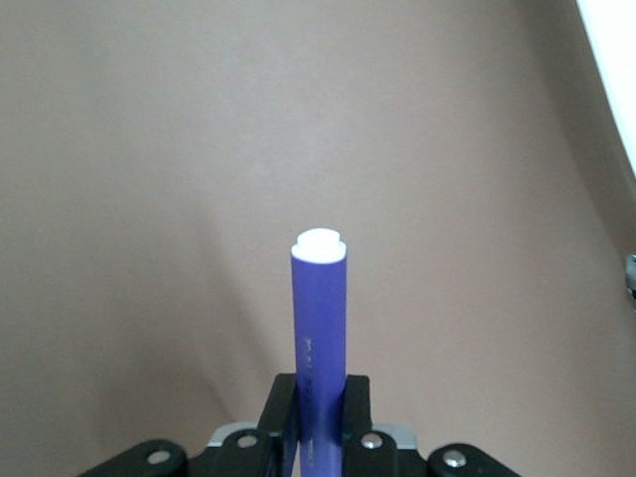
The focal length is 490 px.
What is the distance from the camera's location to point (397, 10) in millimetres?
392

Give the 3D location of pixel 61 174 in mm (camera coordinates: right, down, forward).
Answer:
(-186, -47, 368)

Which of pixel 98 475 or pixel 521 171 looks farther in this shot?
pixel 521 171

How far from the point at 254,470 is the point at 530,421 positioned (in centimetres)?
40.1

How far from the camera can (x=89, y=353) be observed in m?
0.38

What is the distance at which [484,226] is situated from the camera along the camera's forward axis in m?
0.42

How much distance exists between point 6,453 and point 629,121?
1.900 feet

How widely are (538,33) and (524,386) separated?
0.31 meters

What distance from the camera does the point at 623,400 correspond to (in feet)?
1.47

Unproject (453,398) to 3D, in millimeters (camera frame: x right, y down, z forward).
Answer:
(118, 139, 422)

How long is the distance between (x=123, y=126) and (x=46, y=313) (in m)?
0.15

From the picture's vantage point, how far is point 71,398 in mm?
379

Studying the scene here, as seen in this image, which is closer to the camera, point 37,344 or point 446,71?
point 37,344

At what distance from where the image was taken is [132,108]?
0.37 metres

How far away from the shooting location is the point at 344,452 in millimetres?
119

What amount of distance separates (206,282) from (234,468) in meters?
0.29

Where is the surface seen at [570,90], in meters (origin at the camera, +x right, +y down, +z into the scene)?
(0.226, -0.132, 0.418)

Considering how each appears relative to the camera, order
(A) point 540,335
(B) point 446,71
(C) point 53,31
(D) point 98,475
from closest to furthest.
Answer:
1. (D) point 98,475
2. (C) point 53,31
3. (B) point 446,71
4. (A) point 540,335

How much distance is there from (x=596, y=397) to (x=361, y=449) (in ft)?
1.39

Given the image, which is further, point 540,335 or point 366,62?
point 540,335

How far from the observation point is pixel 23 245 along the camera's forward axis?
36.8 centimetres

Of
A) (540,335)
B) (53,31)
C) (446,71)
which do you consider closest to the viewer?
(53,31)

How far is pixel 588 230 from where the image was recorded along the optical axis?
1.411 feet
